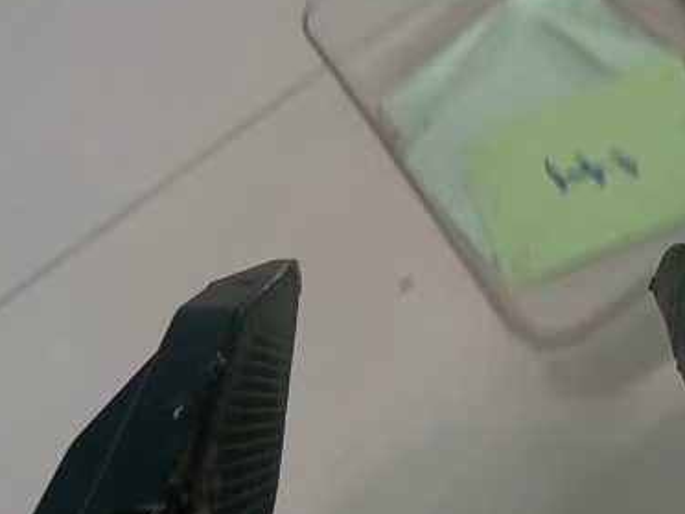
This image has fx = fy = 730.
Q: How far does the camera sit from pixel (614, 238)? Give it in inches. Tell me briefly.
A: Seen from the camera, pixel (614, 238) lies at a depth of 8.1 inches.
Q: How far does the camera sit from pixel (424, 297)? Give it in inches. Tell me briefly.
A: Seen from the camera, pixel (424, 297) lies at a depth of 9.1 inches.
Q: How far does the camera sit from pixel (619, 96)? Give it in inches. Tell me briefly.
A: Seen from the camera, pixel (619, 96) lies at a depth of 8.5 inches.
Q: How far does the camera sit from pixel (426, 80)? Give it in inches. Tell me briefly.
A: Seen from the camera, pixel (426, 80) lies at a depth of 10.1 inches.
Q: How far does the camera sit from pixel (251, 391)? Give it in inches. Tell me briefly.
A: Seen from the camera, pixel (251, 391) lies at a depth of 3.1 inches.
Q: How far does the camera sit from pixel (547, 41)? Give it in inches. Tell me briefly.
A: Seen from the camera, pixel (547, 41) lies at a depth of 9.3 inches.
